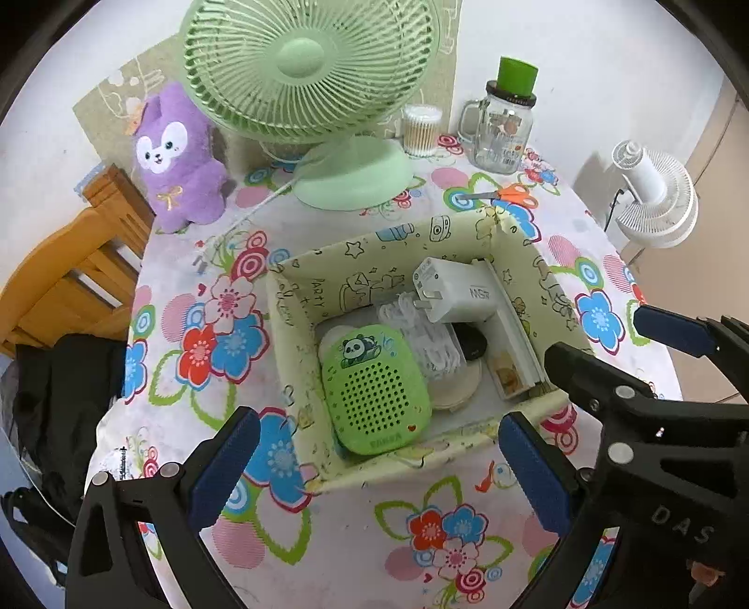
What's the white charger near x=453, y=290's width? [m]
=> Close to 0.047 metres.
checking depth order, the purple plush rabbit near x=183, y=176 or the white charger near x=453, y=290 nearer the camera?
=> The white charger is in front.
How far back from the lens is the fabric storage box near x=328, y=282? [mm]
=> Its depth is about 213 millimetres.
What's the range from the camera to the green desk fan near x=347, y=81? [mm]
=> Approximately 160 millimetres.
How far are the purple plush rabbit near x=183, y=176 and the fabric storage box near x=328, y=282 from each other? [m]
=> It comes to 0.282 metres.
